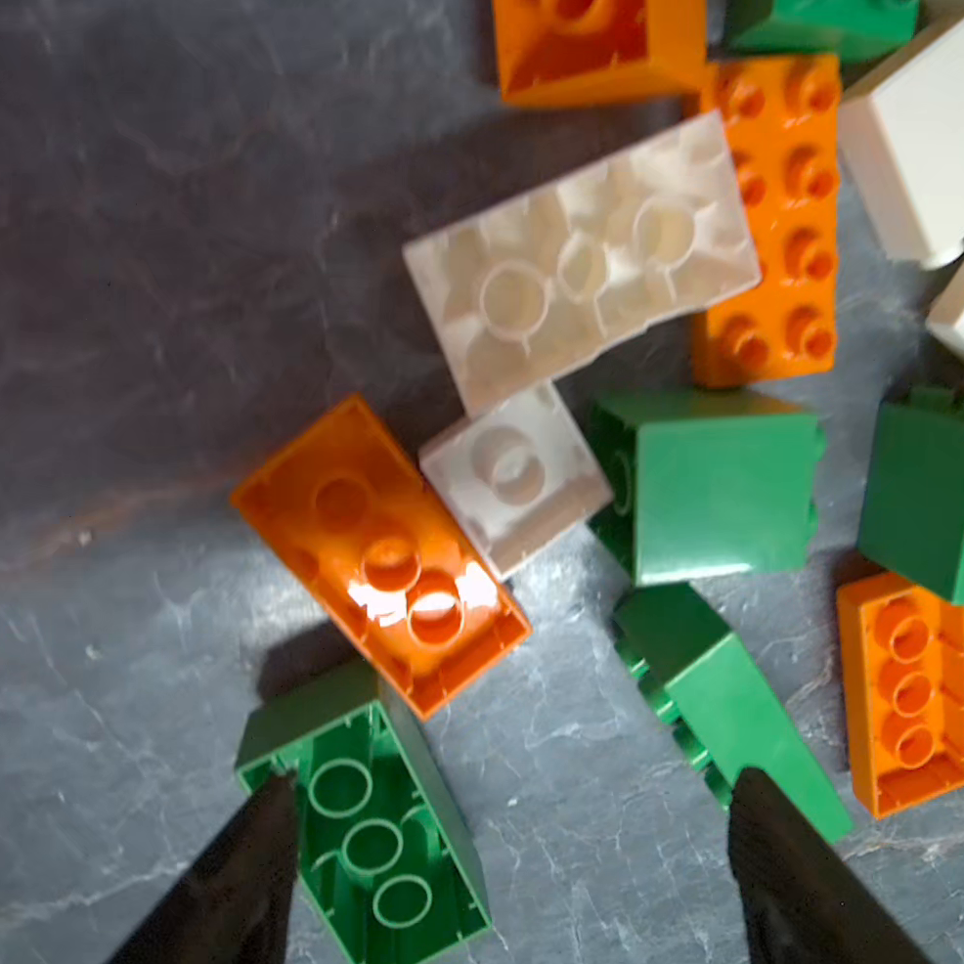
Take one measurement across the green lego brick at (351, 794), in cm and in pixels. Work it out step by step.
Actual size ≈ 6.6 cm
Edges: (295, 690), (437, 954)
Apparent size = √((437 − 295)² + (954 − 690)²) = 300 px
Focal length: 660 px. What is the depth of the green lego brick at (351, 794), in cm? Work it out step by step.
Distance from the camera = focal length × actual size ÷ apparent size = 660 × 6.6 ÷ 300 = 14.5 cm
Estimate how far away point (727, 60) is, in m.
0.144
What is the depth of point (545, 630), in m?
0.165
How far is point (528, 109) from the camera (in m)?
0.138
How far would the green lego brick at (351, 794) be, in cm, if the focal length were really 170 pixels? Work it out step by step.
Distance from the camera = focal length × actual size ÷ apparent size = 170 × 6.6 ÷ 300 = 3.7 cm
